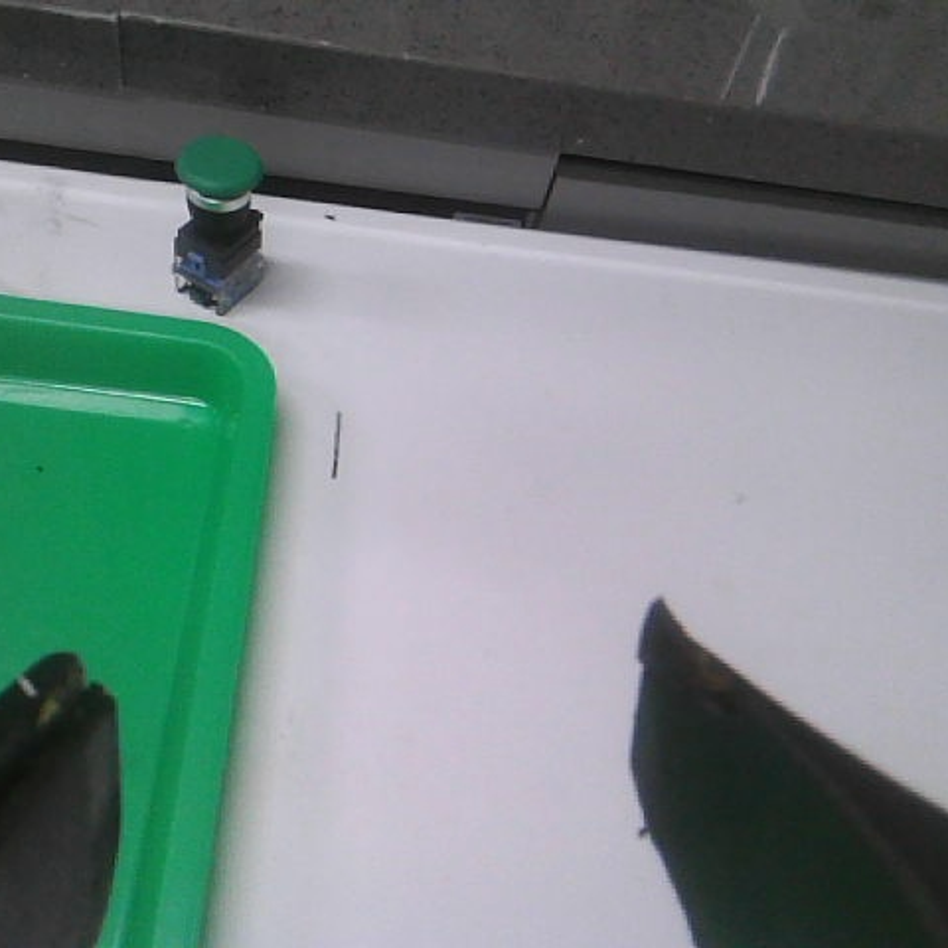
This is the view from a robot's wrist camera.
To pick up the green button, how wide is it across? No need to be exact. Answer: It measures about 0.04 metres.
